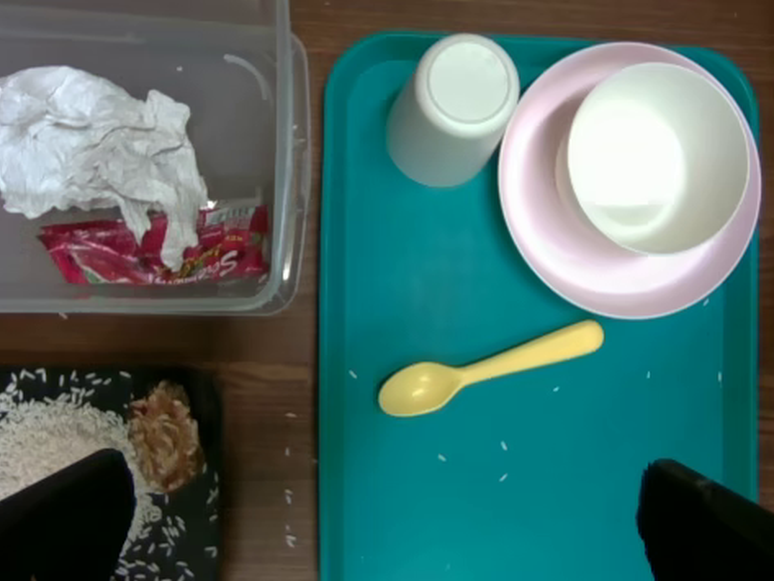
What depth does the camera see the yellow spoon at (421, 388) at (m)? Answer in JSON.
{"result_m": 0.350}
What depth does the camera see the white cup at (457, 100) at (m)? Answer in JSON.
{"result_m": 0.279}
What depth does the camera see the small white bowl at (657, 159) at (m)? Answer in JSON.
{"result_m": 0.377}
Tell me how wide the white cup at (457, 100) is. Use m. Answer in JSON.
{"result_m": 0.056}
